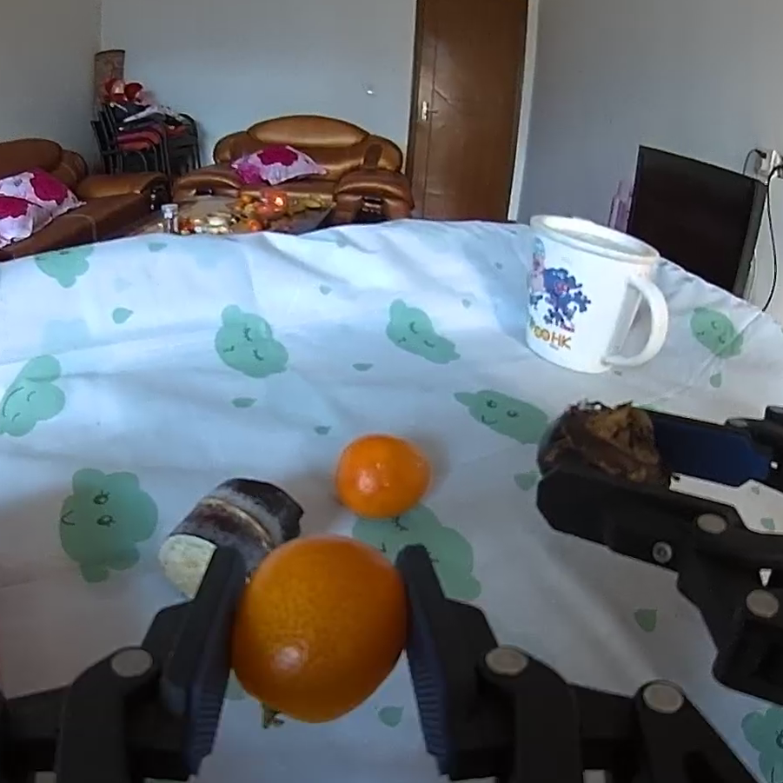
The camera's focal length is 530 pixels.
Operator: would the small orange be more than 7.2 centimetres across
Robot: nope
Operator: Which is farther from the spot the photo was taken from, the brown fruit or the small orange?
Robot: The small orange.
Operator: I want to know how far the brown fruit at (600, 440) is from the small orange at (381, 474). No need to be exact.
Robot: approx 10 centimetres
